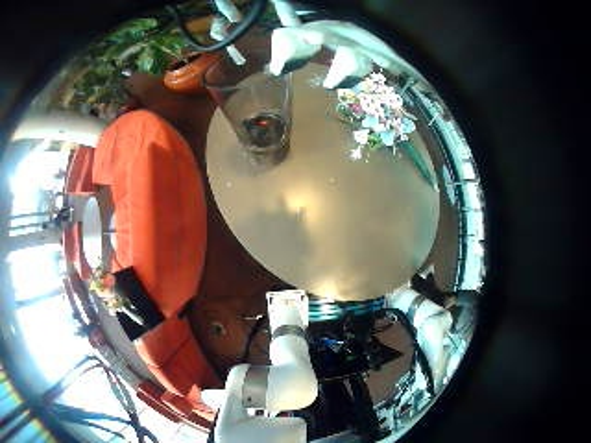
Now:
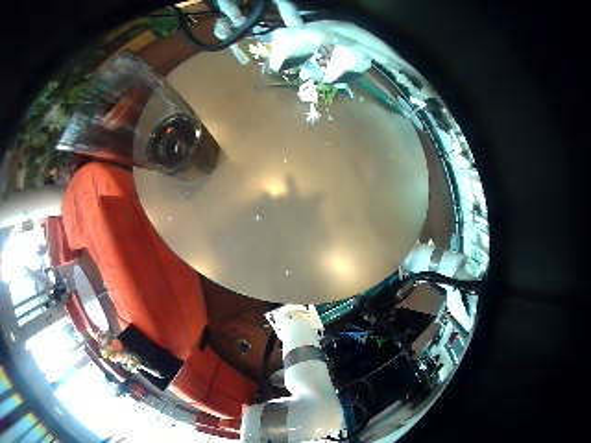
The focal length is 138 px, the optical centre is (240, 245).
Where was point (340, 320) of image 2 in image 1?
[321, 328]
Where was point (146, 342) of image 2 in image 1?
[139, 287]
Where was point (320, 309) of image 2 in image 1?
[310, 307]
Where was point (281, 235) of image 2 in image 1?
[309, 230]
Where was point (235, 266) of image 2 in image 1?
[265, 240]
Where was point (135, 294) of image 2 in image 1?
[150, 240]
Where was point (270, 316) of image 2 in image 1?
[270, 296]
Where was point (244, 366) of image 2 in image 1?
[210, 349]
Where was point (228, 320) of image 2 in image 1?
[215, 300]
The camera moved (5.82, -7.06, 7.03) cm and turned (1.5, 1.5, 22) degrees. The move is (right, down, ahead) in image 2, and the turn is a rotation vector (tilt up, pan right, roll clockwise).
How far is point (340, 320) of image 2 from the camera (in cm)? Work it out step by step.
Match in image 1: (321, 328)
Lens distortion: too large to triangulate
Depth ≈ 34.5 cm
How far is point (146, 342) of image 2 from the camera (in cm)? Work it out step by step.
Match in image 1: (139, 287)
Lens distortion: too large to triangulate
Depth ≈ 54.5 cm
